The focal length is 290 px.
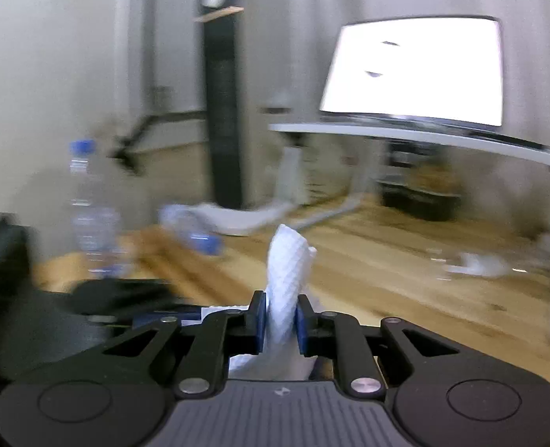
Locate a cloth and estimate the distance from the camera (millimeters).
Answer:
(287, 269), 127 millimeters

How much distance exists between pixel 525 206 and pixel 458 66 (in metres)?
0.406

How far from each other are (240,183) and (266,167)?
8.2 centimetres

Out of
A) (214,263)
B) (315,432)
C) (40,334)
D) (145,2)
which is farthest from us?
(145,2)

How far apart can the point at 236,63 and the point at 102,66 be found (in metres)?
0.326

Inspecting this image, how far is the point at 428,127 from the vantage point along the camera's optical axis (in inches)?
10.91

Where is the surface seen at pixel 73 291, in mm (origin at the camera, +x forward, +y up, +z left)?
(172, -48, 147)

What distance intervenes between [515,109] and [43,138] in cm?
100.0

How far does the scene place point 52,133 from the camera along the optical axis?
0.487 meters

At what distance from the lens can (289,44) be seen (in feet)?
2.577

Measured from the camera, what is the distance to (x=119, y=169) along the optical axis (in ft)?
2.004

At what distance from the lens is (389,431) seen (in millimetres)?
40

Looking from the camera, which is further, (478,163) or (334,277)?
(478,163)

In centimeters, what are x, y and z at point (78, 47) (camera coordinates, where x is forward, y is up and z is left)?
(46.2, 40.5, 44.9)

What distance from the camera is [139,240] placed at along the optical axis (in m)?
0.562

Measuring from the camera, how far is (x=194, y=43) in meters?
0.628

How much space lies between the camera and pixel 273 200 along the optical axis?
2.246 ft

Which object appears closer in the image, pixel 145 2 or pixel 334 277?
pixel 334 277
